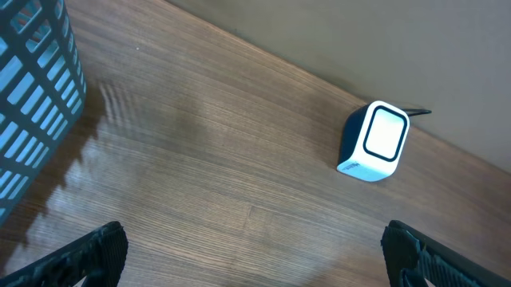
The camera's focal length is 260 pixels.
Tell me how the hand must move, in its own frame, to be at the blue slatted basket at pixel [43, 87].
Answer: 7.5 inches to the left, 0.7 inches up, 6.2 inches forward
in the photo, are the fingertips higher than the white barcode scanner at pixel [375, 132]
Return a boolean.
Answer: false
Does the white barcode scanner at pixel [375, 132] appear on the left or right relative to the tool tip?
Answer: right
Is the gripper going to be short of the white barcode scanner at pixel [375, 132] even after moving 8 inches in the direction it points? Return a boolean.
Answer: true
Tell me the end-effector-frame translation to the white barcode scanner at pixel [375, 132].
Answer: 7.8 inches to the right, 3.9 inches down, 12.6 inches forward
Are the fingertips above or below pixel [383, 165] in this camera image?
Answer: below
